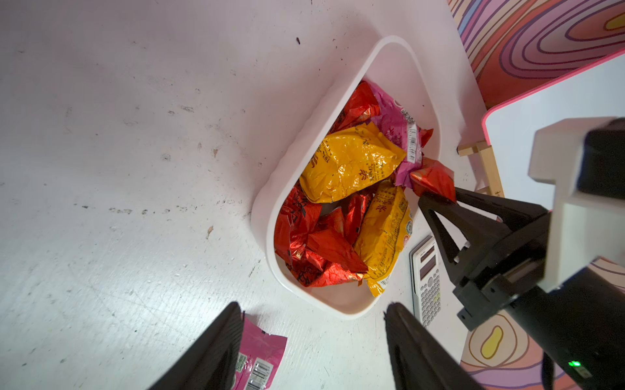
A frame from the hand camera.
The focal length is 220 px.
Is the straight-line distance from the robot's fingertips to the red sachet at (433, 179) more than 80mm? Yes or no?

Yes.

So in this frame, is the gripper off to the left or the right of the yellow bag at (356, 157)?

left

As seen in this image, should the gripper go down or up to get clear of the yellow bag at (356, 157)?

down

